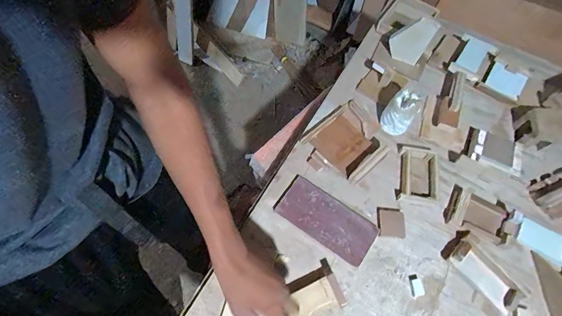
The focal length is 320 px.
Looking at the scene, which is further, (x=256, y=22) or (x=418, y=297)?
(x=256, y=22)

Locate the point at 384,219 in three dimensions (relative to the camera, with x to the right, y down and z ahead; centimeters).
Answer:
(20.9, 12.5, 65.0)

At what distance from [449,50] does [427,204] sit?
48.1 centimetres

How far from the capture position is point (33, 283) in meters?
0.585

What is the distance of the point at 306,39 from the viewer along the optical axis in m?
1.830

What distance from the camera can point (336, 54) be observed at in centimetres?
183.5

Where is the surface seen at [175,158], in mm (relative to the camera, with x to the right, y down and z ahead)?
(-134, 1, 414)

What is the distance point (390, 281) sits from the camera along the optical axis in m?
0.611

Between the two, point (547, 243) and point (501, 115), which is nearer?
point (547, 243)

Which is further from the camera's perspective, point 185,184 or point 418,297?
point 418,297

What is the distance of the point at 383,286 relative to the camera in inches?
23.97

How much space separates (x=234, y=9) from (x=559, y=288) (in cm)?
183.9

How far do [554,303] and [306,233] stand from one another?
0.465 meters

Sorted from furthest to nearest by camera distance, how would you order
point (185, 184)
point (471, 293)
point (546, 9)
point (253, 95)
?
point (253, 95)
point (546, 9)
point (471, 293)
point (185, 184)

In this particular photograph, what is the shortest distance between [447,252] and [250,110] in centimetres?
130.6

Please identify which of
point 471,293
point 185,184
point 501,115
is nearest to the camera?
point 185,184

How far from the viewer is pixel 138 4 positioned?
296mm

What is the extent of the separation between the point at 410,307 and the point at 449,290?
0.264 ft

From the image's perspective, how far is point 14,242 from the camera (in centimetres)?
32.6

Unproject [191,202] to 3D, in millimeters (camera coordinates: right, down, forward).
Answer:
(-120, 60, 440)

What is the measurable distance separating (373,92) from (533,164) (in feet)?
1.252

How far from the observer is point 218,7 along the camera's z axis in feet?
6.119

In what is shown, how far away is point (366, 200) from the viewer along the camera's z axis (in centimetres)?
67.4
